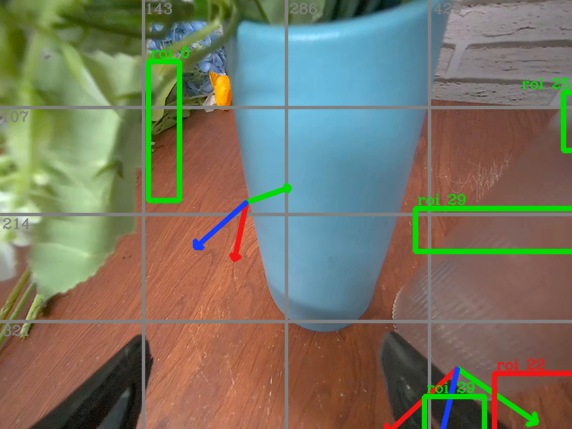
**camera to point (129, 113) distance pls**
roughly 57 mm

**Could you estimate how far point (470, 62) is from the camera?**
roughly 386 mm

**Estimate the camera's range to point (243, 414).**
roughly 190 mm

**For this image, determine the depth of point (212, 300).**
roughly 245 mm

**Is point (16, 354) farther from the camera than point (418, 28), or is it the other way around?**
point (16, 354)

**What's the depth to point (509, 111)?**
roughly 371 mm

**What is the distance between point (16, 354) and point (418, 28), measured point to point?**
roughly 401 mm

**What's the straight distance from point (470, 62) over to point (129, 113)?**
roughly 493 mm

